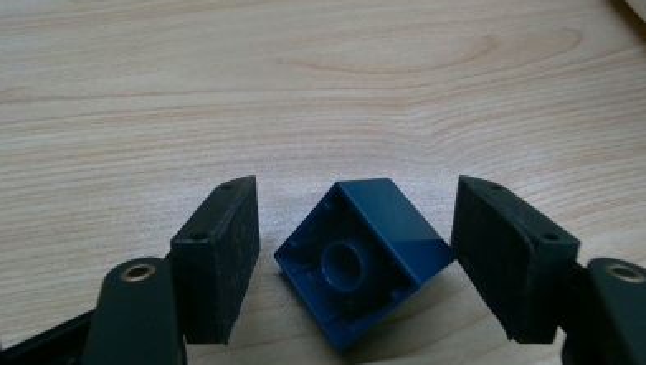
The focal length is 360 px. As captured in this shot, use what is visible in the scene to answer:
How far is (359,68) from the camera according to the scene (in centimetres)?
15.0

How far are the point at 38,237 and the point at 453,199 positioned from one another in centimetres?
13.7

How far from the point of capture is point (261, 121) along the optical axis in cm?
13.6

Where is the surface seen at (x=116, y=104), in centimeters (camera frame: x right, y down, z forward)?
(-8.0, -3.0, 13.7)

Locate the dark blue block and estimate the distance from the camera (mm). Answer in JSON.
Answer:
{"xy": [361, 258], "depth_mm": 79}

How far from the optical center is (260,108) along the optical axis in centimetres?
13.9

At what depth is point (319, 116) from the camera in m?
0.138

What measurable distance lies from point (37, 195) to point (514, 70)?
0.620 feet

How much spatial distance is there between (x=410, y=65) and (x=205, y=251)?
122mm

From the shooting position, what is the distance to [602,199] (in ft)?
0.410

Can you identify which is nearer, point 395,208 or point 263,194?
point 395,208

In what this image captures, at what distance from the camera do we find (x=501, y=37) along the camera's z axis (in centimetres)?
16.2

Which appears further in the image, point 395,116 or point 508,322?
point 395,116

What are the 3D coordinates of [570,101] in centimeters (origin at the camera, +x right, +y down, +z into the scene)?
(10.1, -3.3, 14.5)

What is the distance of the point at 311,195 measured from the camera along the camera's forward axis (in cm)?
12.2

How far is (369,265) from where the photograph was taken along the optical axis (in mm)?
81

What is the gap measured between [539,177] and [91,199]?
0.156 meters

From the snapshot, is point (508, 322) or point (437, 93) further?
point (437, 93)
